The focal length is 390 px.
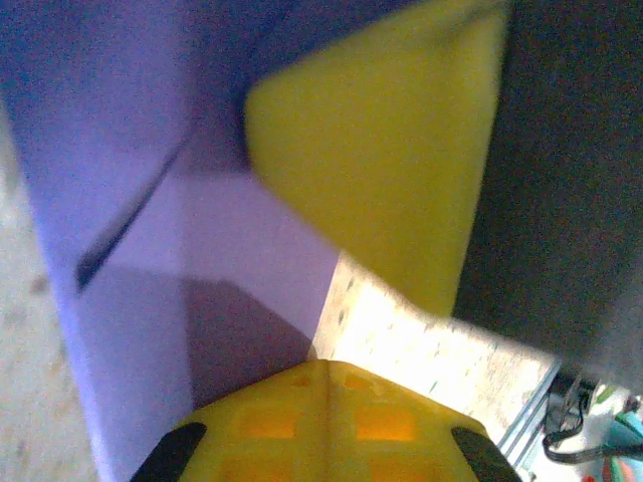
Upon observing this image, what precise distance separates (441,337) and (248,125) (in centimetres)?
10.2

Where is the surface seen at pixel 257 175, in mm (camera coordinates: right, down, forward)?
(-10, -11, 64)

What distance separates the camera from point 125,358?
6.1 cm

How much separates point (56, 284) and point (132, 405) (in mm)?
25

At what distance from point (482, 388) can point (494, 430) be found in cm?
4.7

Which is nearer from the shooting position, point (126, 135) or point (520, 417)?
point (126, 135)

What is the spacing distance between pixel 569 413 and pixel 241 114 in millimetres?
318

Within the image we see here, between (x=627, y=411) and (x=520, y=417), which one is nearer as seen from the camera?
(x=520, y=417)

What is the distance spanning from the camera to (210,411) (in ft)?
0.221

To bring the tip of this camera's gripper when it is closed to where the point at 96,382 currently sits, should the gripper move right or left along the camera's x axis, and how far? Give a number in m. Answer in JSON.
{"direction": "left", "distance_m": 0.035}

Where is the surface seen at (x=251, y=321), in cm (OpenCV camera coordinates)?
(-1.4, 1.6, 7.6)

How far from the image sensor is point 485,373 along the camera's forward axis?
0.171 meters

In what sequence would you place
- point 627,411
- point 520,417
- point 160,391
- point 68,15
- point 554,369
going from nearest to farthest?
point 68,15 → point 160,391 → point 520,417 → point 554,369 → point 627,411

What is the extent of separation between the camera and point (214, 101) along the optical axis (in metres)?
0.060

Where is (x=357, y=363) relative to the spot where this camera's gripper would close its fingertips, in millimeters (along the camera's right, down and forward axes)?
(8, -2, 10)

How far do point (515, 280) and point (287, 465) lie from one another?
0.136 ft

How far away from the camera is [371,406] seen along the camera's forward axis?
0.229ft

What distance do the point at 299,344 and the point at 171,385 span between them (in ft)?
0.094

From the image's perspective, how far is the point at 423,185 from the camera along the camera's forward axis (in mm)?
41

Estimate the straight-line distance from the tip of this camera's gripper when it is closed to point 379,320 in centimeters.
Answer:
2.2

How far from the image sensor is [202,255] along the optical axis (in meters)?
0.065

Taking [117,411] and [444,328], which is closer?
[117,411]

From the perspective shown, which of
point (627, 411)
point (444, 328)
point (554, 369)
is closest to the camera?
point (444, 328)

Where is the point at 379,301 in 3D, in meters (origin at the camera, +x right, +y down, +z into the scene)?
(0.015, 0.016, 0.103)

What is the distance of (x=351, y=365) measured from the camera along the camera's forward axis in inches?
3.43

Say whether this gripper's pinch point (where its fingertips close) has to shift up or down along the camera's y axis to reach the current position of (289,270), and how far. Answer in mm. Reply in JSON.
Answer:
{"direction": "up", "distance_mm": 28}

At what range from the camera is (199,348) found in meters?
0.070
